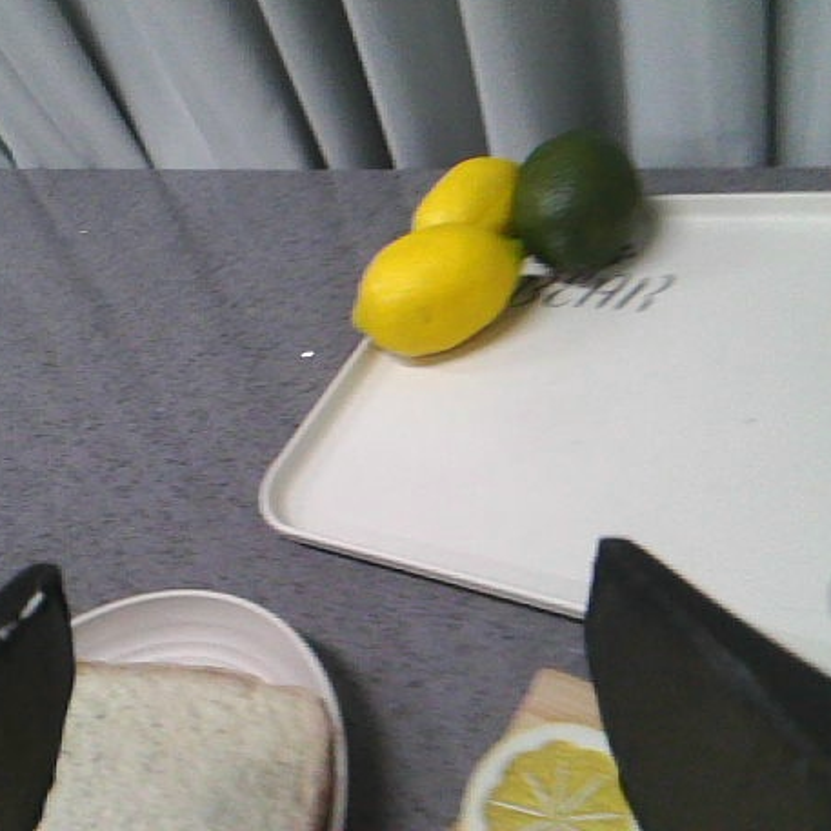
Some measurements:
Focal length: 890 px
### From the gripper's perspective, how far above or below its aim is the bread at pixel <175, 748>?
Relative to where the jaws point in the wrist view, the bread at pixel <175, 748> is 6.1 inches down.

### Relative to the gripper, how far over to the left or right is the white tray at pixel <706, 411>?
Lining my fingers up with the white tray at pixel <706, 411> takes a sideways move of 6.5 inches right.

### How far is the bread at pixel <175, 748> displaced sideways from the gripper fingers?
To line the gripper up with the bread at pixel <175, 748>, it needs to move 2.1 inches left.

